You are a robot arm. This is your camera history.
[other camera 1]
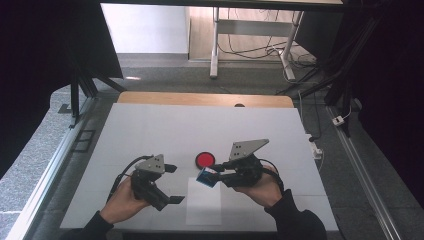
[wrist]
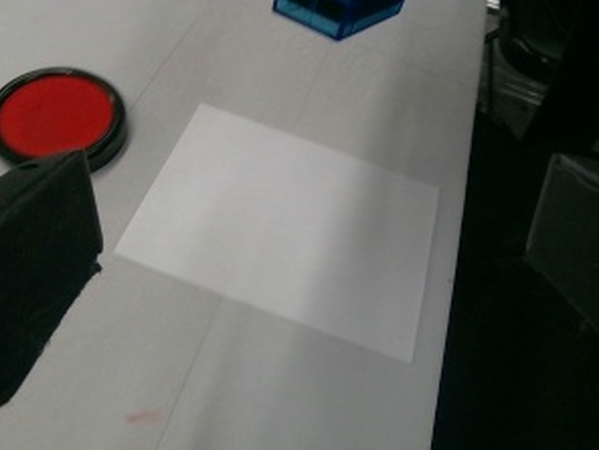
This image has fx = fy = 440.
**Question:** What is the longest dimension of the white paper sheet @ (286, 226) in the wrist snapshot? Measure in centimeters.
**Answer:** 15.0 centimetres

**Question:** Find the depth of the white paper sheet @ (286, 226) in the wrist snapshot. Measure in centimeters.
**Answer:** 23.0 centimetres

